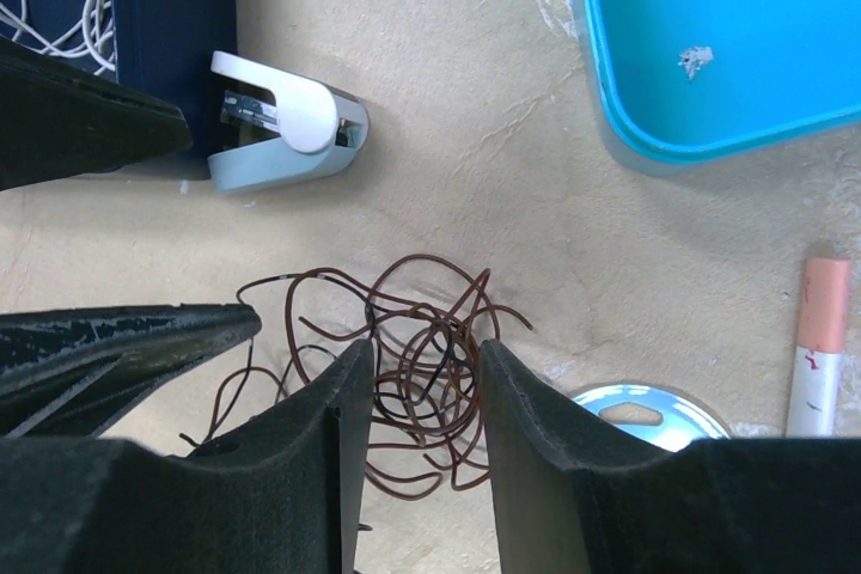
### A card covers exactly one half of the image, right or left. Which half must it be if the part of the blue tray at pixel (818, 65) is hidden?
Right.

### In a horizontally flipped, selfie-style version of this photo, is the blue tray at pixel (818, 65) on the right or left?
Left.

